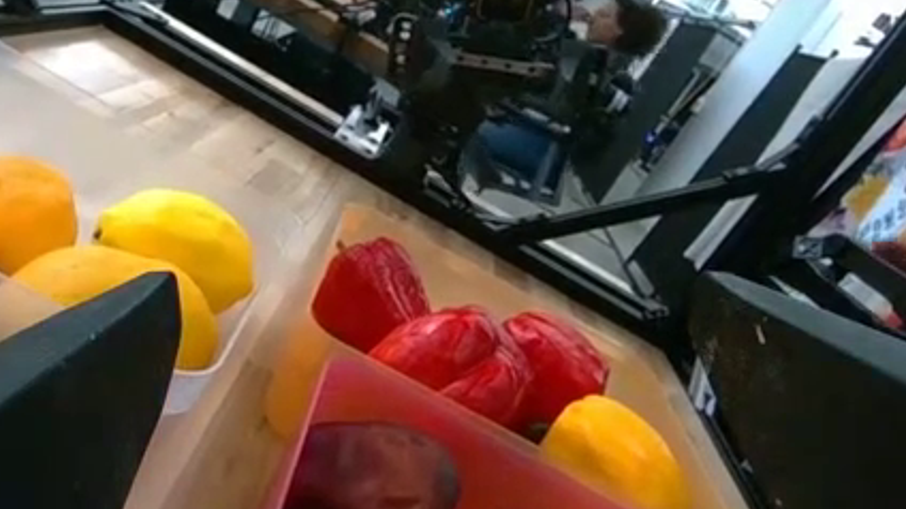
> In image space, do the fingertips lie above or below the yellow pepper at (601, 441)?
above
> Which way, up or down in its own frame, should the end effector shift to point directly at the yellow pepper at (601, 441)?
down
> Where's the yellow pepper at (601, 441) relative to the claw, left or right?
right
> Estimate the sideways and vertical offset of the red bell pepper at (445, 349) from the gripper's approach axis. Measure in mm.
right 22 mm / down 144 mm
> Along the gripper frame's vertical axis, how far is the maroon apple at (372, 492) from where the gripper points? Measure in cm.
down 14.5 cm
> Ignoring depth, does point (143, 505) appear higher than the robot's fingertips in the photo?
no
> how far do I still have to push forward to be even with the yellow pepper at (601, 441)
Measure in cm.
21.3 cm
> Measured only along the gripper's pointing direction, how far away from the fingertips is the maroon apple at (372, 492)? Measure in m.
0.112 m
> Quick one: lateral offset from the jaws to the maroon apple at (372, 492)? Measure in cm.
left 1.3 cm
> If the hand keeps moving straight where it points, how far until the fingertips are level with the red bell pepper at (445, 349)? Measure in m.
0.209 m
